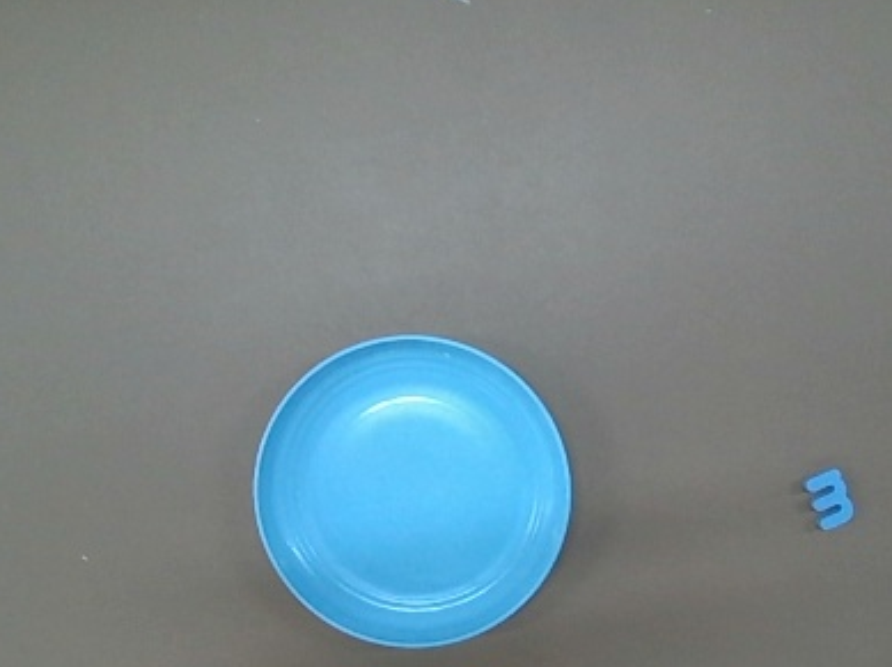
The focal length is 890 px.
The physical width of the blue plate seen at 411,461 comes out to 0.196m.
